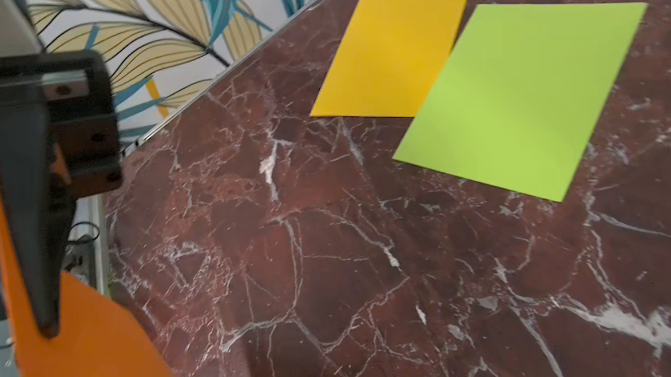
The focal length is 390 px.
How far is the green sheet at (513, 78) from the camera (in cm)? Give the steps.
Actual size ~ 15.5 cm
Endpoints: (452, 52), (598, 115)
Apparent size = sqrt((598 - 452)**2 + (115 - 52)**2) = 159 px
Depth = focal length * actual size / apparent size = 390 * 15.5 / 159 = 38.0 cm
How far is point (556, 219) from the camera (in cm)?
29.9
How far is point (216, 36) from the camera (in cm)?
67.1
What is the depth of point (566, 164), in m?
0.32
